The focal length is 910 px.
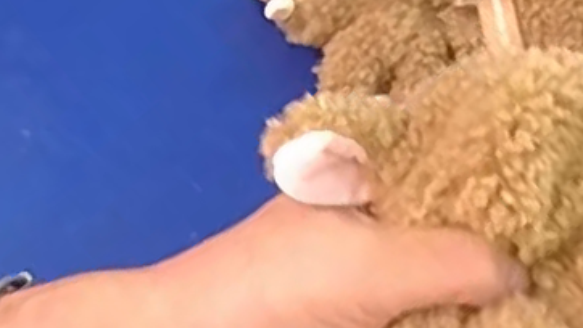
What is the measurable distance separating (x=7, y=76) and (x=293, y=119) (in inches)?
8.34

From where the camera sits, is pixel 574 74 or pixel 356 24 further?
pixel 356 24

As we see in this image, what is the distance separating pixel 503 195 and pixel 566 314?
4.3 centimetres

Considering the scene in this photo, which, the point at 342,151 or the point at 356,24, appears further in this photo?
the point at 356,24

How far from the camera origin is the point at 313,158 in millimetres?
259

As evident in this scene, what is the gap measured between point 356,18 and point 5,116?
163mm

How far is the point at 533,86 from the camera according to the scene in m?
0.243

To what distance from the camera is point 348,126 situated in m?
0.260

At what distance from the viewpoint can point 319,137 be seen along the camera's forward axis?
259 mm

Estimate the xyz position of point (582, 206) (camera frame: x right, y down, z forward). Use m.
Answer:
(0.081, 0.012, 0.252)

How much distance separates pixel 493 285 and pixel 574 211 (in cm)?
3.0

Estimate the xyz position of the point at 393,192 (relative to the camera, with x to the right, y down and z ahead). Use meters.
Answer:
(0.030, 0.008, 0.266)

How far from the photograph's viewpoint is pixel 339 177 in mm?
268

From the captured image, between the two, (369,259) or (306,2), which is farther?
(306,2)

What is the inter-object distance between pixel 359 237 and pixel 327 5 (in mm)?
173

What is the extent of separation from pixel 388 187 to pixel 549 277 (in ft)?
0.175

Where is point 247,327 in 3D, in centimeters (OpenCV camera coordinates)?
(-1.3, 4.8, 26.5)

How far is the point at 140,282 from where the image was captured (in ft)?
0.938

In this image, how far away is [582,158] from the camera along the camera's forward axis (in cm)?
25.0

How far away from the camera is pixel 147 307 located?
278 mm

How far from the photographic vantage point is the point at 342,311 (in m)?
0.259
